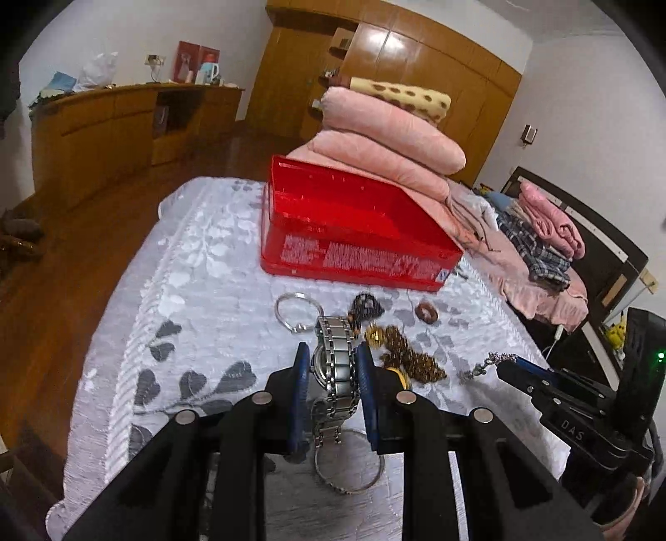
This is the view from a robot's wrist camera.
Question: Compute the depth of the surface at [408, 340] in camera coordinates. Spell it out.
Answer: ten inches

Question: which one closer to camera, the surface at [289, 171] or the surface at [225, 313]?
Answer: the surface at [225, 313]

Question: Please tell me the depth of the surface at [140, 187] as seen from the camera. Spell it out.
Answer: forty-five inches

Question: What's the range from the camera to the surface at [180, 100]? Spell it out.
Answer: fifty-six inches

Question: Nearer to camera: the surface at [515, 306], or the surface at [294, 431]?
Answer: the surface at [294, 431]

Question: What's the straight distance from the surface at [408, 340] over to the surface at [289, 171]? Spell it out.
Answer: thirteen inches

